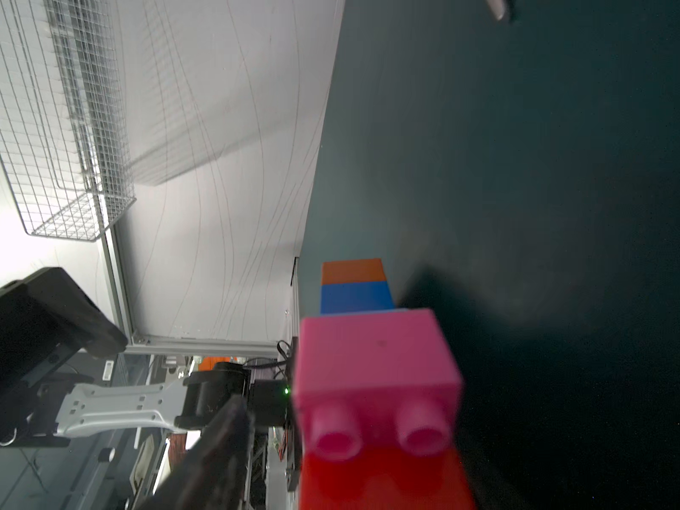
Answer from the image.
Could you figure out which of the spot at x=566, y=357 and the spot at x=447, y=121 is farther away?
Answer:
the spot at x=447, y=121
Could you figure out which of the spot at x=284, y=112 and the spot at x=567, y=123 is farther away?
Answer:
the spot at x=284, y=112
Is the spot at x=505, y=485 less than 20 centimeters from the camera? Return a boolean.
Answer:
true
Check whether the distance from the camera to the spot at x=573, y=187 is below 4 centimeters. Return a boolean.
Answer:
false
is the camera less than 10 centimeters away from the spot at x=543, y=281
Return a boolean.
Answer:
true
